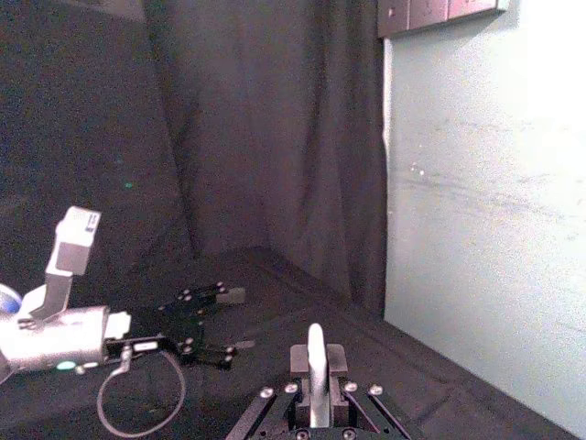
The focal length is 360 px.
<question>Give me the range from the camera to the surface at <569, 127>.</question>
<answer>The camera is 0.566 m from the surface at <569, 127>.</answer>
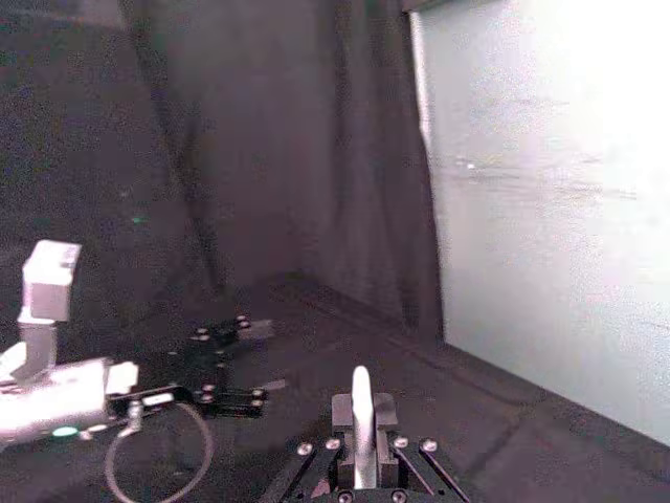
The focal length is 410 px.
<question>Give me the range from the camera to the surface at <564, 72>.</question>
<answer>The camera is 0.608 m from the surface at <564, 72>.</answer>
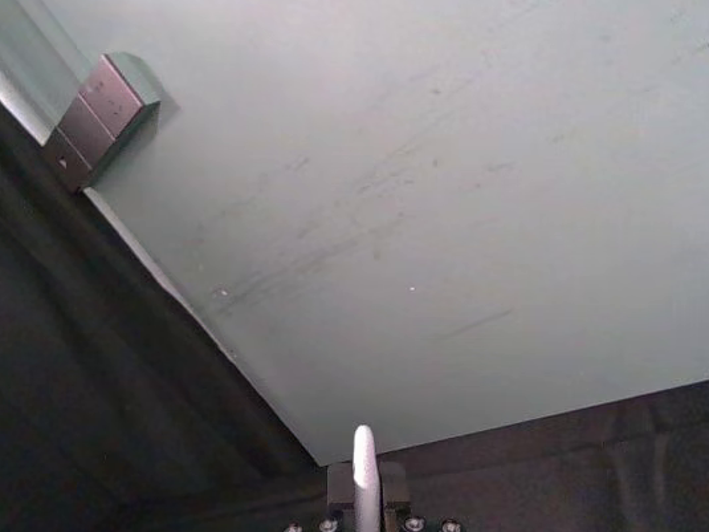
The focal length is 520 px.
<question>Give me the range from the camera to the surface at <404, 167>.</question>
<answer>The camera is 0.684 m from the surface at <404, 167>.</answer>
